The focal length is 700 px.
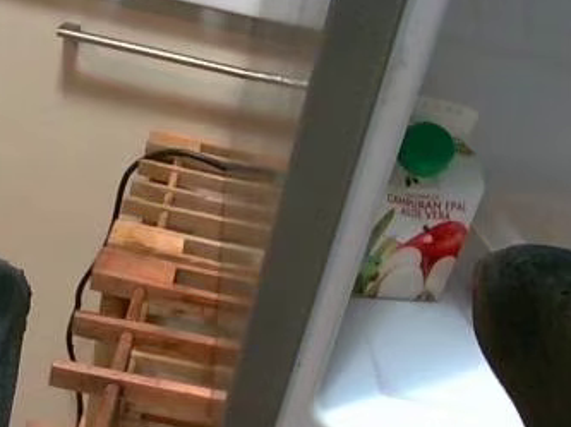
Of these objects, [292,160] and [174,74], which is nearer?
[292,160]

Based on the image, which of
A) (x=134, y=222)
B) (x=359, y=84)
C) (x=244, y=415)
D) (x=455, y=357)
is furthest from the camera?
(x=134, y=222)

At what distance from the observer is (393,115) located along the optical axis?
0.755 ft

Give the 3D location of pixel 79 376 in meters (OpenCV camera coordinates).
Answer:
(-0.102, 0.081, 0.333)

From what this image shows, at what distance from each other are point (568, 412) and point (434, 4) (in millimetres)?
156

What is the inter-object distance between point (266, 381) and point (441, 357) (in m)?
0.118

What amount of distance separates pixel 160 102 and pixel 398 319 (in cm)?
37.6

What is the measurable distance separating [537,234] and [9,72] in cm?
49.6

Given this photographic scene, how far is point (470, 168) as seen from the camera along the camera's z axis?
1.235ft

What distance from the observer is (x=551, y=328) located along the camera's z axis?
8.7cm

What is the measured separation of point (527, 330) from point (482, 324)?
1.2cm

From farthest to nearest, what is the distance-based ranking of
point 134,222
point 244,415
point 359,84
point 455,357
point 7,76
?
point 7,76 → point 134,222 → point 455,357 → point 244,415 → point 359,84

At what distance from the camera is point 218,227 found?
521 millimetres

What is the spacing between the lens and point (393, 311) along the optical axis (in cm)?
38.0

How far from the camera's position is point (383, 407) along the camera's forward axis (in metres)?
0.311

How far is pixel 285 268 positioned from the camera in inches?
9.89

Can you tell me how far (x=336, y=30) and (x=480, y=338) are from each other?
0.133 m

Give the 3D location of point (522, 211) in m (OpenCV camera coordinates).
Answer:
(0.130, -0.001, 0.404)

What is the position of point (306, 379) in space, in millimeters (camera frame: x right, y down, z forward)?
(8, 66, 276)

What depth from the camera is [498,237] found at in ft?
1.211

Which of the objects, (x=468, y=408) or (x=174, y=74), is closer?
(x=468, y=408)

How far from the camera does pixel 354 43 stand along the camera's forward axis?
217 millimetres

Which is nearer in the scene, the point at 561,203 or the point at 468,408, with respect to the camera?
the point at 468,408
